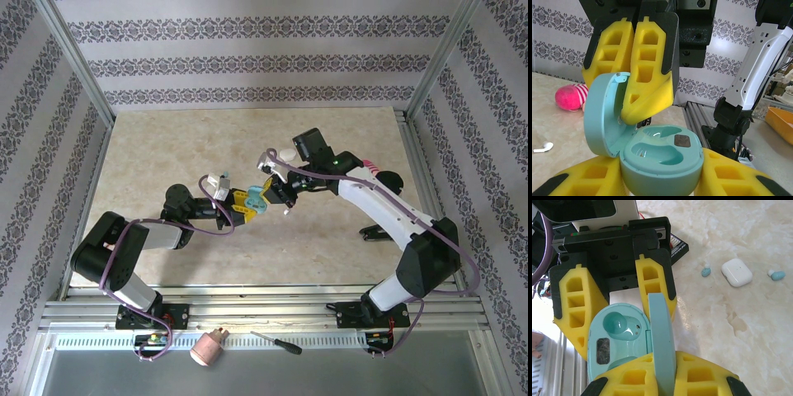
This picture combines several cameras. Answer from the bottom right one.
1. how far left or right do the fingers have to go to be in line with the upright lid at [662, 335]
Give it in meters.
About 0.001 m left, I think.
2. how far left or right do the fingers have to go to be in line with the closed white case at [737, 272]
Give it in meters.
About 0.147 m right, I think.
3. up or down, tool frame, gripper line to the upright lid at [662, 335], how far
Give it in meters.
Just 0.030 m up.
